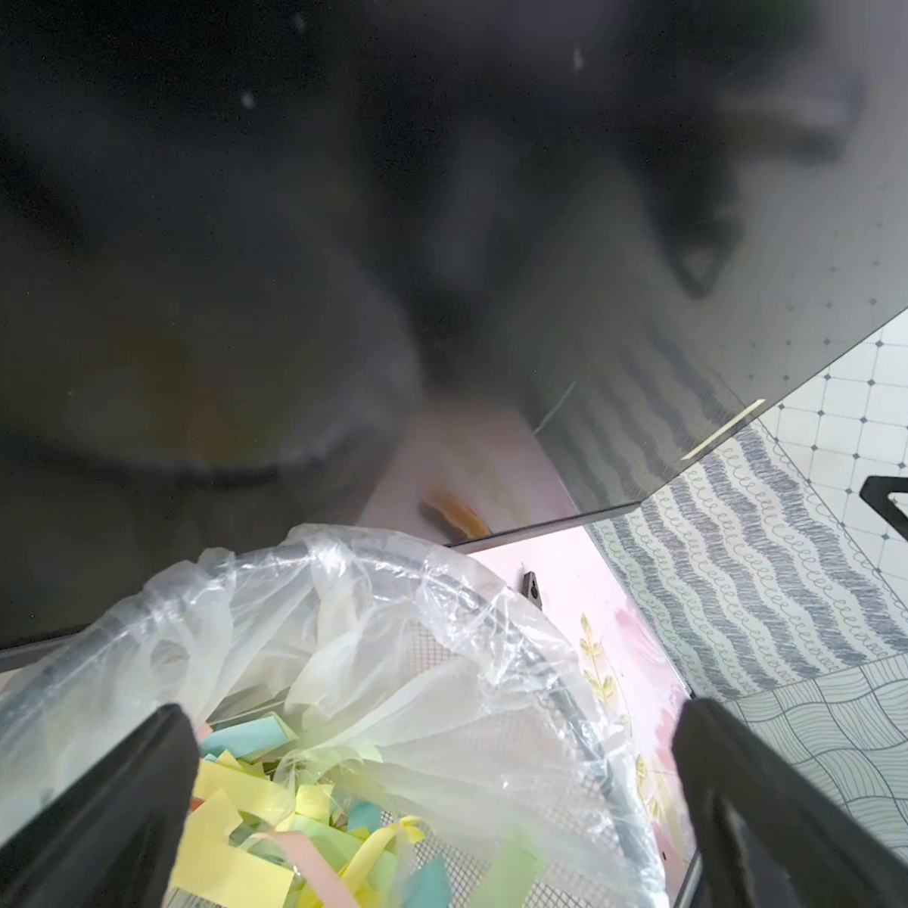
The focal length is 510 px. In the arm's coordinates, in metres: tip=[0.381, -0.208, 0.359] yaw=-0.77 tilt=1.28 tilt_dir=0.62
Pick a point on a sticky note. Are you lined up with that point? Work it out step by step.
Sticky note: at (262, 799)
Going straight down, the gripper lands at: (193, 865)
Gap right in the image ≈ 0.026 m
Gap up in the image ≈ 0.026 m
Image right, in the arm's axes = (cos(yaw), sin(yaw)) = (cos(-0.77), sin(-0.77)) = (0.718, -0.696)
Image up, in the arm's axes = (-sin(yaw), cos(yaw)) = (0.696, 0.718)
Move = gap right × image right + gap up × image up = 0.026 × (0.718, -0.696) + 0.026 × (0.696, 0.718) = (0.037, 0.001) m
Target = tip + move = (0.381, -0.208) + (0.037, 0.001) = (0.418, -0.207) m
Length of the move = √(0.037² + 0.001²) = 0.037 m
Lined up (within 0.02 m)? 0.037 ≥ 0.02, so no
